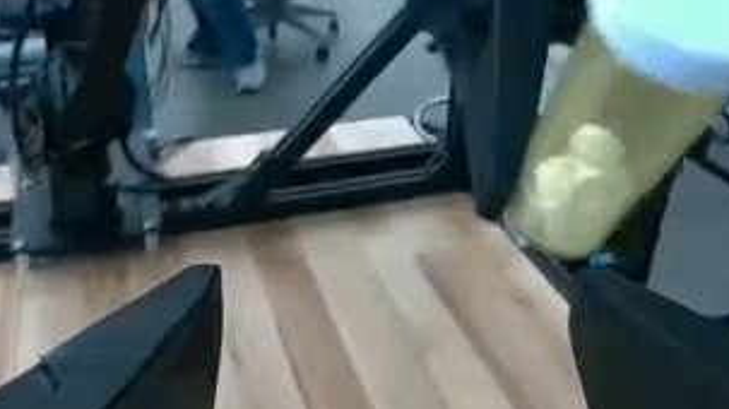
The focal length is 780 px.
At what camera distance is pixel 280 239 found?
27.40 inches

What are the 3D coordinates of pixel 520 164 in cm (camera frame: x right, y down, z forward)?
(3.1, -0.8, 15.7)

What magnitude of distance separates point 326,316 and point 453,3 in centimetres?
43.4

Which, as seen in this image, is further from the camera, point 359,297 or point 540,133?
point 359,297

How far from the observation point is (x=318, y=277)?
647 mm

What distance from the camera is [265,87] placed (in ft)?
9.765

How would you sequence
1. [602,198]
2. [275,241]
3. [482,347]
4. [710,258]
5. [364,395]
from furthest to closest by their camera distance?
[710,258], [275,241], [482,347], [364,395], [602,198]

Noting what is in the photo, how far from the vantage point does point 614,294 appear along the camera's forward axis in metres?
0.097

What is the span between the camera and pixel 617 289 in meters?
0.099

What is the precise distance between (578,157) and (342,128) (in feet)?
2.390

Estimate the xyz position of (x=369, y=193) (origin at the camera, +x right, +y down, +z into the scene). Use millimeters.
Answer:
(4, -11, 744)

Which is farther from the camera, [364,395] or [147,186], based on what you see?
[147,186]

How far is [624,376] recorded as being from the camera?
0.306ft

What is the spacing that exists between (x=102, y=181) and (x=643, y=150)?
59.8 centimetres

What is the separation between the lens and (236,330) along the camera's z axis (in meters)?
0.587

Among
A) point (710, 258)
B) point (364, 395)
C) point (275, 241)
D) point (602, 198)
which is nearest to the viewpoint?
point (602, 198)

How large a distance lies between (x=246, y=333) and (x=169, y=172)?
0.222 metres

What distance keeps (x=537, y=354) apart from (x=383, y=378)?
11.5cm

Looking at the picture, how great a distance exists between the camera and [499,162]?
159mm

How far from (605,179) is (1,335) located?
549mm

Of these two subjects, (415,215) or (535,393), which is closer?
(535,393)

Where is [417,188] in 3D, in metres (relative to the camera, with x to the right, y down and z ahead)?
(0.050, -0.016, 0.756)

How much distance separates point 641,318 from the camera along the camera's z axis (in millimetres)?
90
